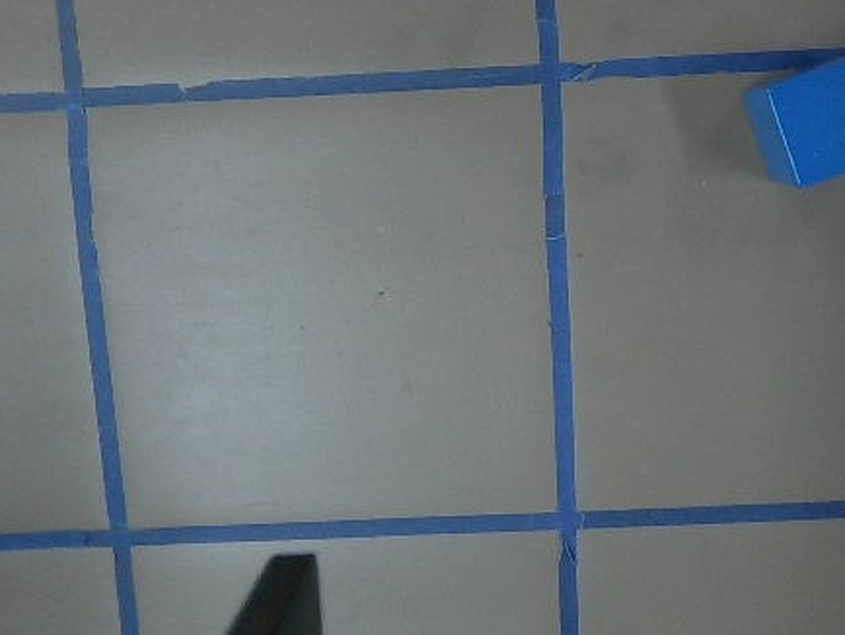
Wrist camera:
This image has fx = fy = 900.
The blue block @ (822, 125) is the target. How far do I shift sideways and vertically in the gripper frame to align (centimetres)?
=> 12.4 centimetres right, 8.8 centimetres up
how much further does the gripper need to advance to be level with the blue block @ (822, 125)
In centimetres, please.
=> ~26.0 centimetres
